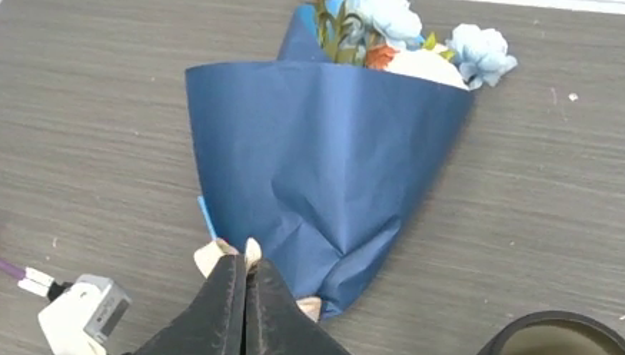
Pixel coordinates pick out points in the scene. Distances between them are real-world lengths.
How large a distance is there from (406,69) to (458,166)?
0.348 ft

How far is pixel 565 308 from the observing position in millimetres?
520

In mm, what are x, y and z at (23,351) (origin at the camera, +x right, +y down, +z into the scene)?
(-277, 166, 563)

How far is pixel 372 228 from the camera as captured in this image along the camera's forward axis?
48.8 cm

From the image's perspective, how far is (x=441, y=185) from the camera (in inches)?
23.10

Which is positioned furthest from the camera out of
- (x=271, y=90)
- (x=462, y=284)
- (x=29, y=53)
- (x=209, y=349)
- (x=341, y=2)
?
(x=29, y=53)

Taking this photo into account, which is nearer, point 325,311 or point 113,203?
point 325,311

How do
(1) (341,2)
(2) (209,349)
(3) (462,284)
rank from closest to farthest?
(2) (209,349)
(3) (462,284)
(1) (341,2)

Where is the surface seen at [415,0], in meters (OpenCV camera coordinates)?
(0.110, -0.192, 0.694)

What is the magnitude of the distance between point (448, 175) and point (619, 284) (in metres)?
0.166

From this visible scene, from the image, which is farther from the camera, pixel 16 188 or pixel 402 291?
pixel 16 188

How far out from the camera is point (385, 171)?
482mm

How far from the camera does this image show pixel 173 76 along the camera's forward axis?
694 millimetres

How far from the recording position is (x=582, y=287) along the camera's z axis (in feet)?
1.726

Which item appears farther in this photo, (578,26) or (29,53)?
(29,53)

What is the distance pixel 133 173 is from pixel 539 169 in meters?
0.398

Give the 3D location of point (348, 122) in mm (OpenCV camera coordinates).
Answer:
(25, -41, 468)

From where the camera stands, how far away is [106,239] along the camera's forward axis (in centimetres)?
60.8

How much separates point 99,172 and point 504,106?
0.417 meters

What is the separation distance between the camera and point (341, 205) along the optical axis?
47.4cm

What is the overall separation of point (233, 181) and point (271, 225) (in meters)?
0.046

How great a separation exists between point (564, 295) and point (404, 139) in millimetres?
190

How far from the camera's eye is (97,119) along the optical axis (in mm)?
680
